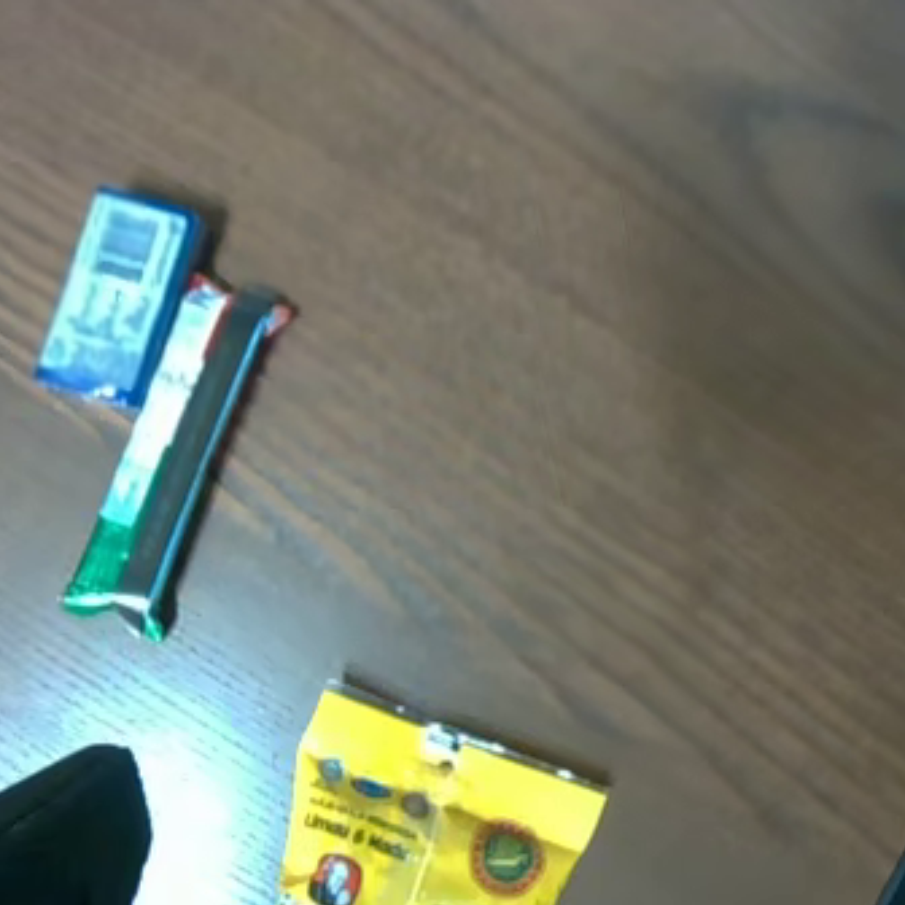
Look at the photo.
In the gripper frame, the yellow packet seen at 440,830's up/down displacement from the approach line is 18cm down.
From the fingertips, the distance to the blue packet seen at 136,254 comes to 30cm.
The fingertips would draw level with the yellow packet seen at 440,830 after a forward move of 16cm.
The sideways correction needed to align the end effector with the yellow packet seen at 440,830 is 4cm to the left.
